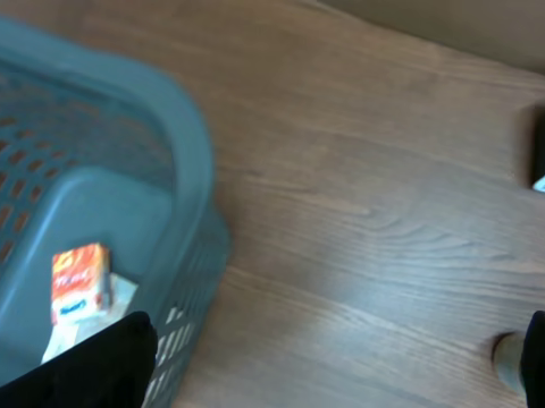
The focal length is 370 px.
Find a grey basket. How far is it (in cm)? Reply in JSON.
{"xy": [52, 169], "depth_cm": 41.8}
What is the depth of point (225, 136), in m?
0.487
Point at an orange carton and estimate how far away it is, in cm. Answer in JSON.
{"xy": [81, 299], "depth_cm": 37.7}
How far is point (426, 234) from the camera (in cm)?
46.1
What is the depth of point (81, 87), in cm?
20.7
